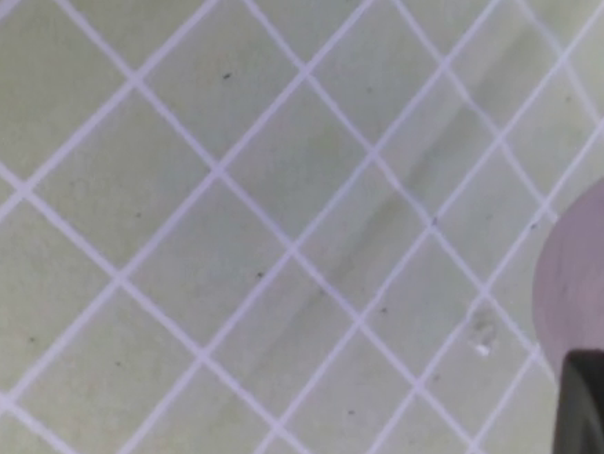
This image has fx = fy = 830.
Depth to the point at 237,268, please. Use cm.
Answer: about 28.3 cm
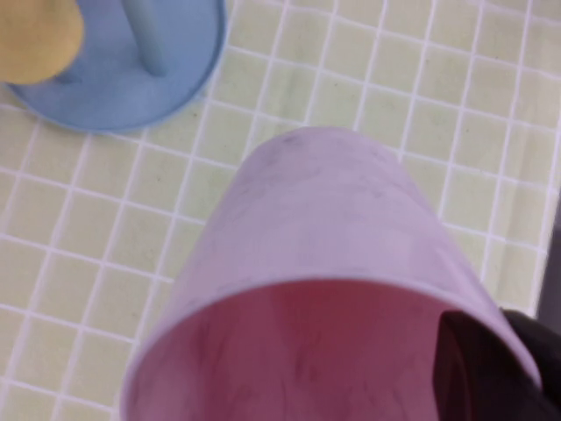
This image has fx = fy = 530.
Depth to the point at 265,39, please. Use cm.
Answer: about 43.6 cm
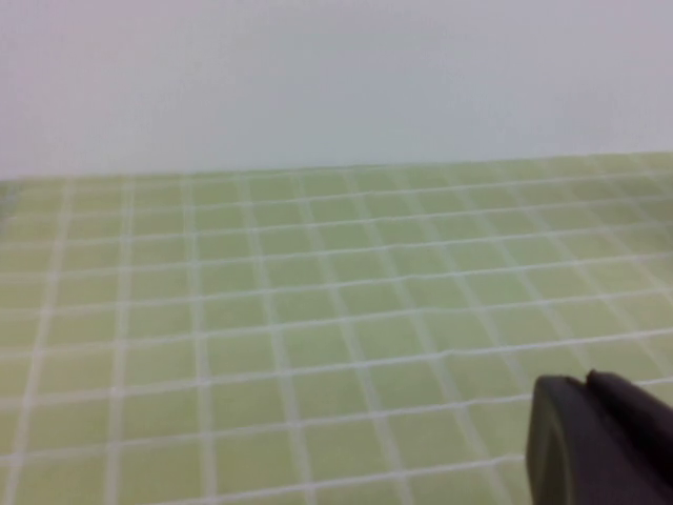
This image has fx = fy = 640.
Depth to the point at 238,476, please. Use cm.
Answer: about 31.2 cm
